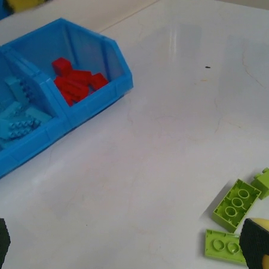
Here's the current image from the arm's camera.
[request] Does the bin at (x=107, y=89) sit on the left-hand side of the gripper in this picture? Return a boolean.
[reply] True
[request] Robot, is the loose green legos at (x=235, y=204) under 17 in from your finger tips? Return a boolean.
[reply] True
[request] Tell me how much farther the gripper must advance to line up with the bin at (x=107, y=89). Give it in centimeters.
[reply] Approx. 36.4 cm
